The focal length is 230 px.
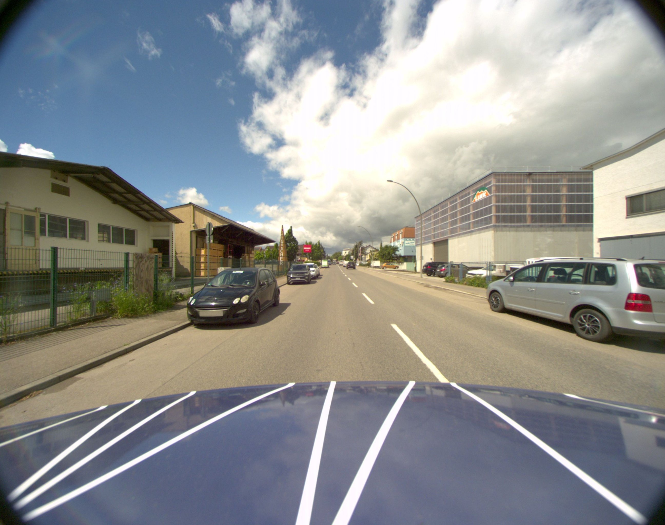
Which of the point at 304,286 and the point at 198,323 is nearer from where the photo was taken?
the point at 198,323

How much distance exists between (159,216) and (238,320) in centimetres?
1783

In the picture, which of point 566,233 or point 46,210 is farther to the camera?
point 566,233

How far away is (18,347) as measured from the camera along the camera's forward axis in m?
4.34

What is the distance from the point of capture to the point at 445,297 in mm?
11584

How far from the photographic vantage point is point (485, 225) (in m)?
29.5

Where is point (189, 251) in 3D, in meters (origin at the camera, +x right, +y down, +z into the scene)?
(-14.25, -1.32, 23.13)

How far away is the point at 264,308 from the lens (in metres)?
7.06

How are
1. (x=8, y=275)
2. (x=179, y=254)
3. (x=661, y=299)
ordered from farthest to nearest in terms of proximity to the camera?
(x=179, y=254) > (x=8, y=275) > (x=661, y=299)

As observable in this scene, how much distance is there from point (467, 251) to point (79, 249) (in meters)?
39.6

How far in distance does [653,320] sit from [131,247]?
2478cm

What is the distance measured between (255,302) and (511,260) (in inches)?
1248

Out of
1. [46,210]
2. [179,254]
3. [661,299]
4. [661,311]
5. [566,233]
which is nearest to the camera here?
[661,311]

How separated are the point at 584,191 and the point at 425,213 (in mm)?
23120

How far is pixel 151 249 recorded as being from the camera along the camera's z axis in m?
18.3

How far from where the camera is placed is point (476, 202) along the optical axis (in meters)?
31.2

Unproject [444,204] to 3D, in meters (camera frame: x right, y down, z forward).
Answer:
(19.13, -10.48, 40.41)

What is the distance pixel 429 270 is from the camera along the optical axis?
26.4 meters

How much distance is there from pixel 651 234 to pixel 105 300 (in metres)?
28.2

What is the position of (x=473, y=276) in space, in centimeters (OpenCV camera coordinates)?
(959, 82, 1602)

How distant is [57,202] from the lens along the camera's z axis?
42.0 feet

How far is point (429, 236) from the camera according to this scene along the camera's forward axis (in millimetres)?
46638

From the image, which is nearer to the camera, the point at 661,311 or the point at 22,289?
the point at 661,311
